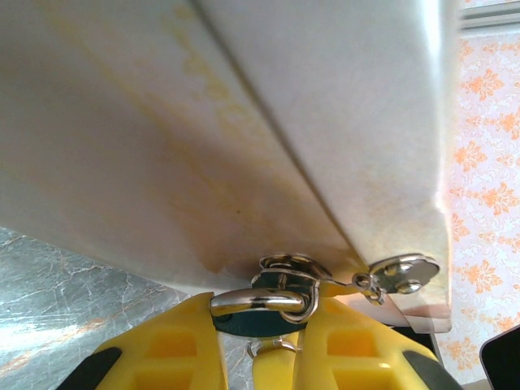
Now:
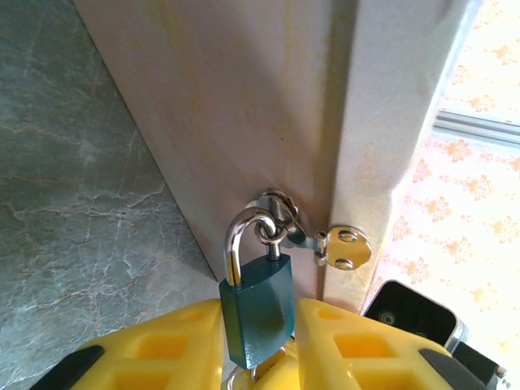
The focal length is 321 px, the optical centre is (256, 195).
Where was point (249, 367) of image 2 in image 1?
moved
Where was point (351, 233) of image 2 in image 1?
moved
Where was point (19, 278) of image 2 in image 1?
out of view
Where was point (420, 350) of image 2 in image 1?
on the gripper
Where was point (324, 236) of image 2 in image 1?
moved
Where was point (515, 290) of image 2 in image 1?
out of view
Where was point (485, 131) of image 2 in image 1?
out of view
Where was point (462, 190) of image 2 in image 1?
out of view
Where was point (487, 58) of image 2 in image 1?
out of view
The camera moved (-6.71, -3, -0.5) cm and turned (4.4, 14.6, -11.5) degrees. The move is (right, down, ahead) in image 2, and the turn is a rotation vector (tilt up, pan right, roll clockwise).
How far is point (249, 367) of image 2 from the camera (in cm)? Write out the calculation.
In image 1: it moved, so can't triangulate
Estimated depth ≈ 8.8 cm
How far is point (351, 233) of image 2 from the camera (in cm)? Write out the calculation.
In image 1: it moved, so can't triangulate
Estimated depth ≈ 7.5 cm
